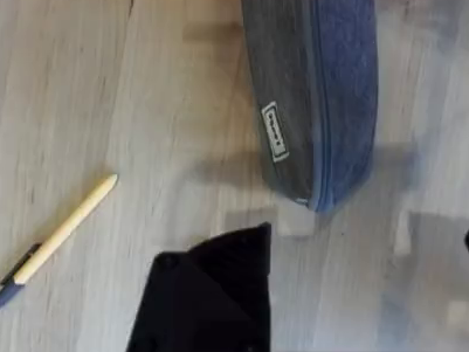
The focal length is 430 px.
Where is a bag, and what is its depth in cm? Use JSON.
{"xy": [311, 36], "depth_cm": 23.5}
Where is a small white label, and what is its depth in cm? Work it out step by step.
Pixel: (280, 153)
Edge pixels: (267, 104), (281, 160)
Apparent size = sqrt((281 - 267)^2 + (160 - 104)^2) = 58 px
Actual size: about 3.8 cm
Distance from the camera = focal length * actual size / apparent size = 430 * 3.8 / 58 = 28.2 cm
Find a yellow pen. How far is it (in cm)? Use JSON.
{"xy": [43, 249], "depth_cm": 33.3}
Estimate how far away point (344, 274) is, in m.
0.326
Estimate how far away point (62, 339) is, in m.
0.342
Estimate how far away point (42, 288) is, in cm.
34.3
